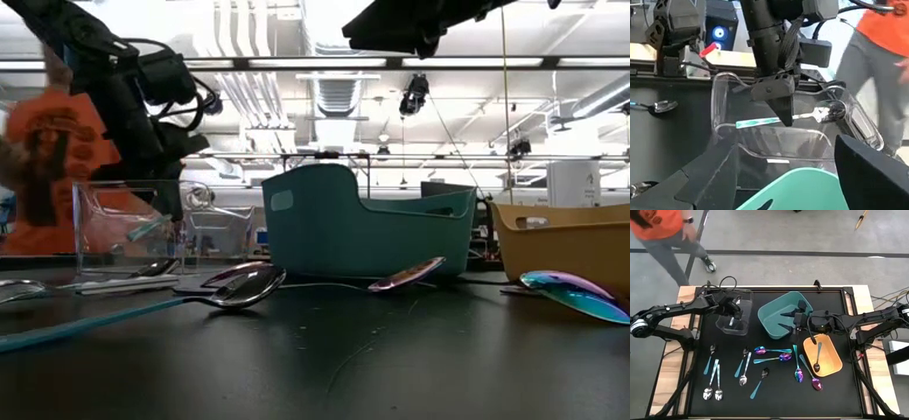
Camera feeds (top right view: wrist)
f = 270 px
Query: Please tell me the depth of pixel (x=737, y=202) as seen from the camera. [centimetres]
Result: It's roughly 38.9 cm from the lens.
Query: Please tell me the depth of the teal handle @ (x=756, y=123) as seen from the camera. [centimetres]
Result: It's roughly 53.0 cm from the lens.
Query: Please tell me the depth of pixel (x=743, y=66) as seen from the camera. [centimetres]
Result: It's roughly 67.2 cm from the lens.
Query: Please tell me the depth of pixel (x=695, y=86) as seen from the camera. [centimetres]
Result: It's roughly 58.8 cm from the lens.
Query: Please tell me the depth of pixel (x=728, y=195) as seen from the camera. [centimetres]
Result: It's roughly 8.6 cm from the lens.
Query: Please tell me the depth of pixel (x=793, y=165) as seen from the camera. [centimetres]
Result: It's roughly 46.7 cm from the lens.
